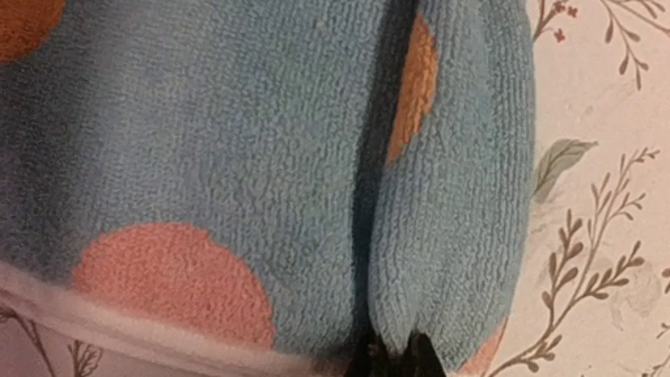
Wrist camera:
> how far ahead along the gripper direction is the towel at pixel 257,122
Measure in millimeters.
approx. 19 millimeters
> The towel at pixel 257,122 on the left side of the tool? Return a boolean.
true
